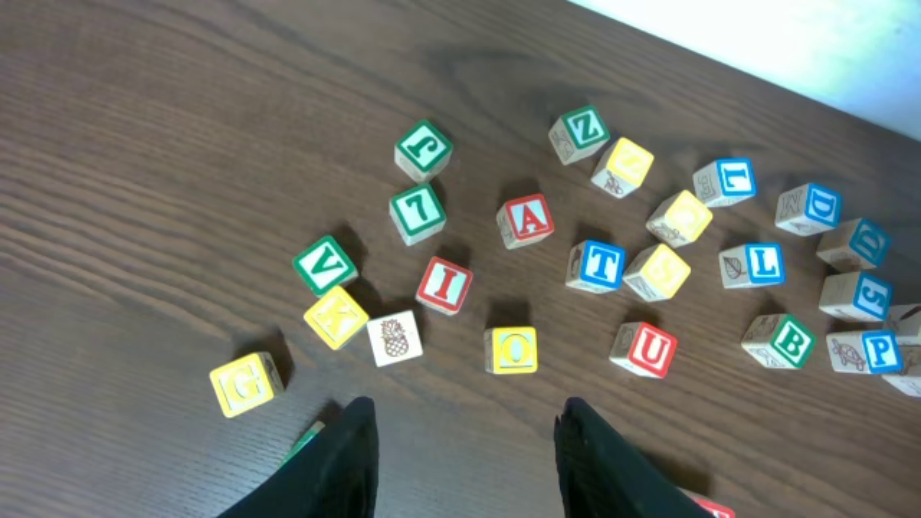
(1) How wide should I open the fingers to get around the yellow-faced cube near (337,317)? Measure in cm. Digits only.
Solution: 2.9
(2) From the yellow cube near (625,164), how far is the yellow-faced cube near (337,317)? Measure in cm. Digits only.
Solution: 23.2
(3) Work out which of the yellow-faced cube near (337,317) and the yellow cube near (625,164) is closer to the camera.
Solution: yellow-faced cube
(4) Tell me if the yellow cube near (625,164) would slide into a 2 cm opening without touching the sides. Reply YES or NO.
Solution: NO
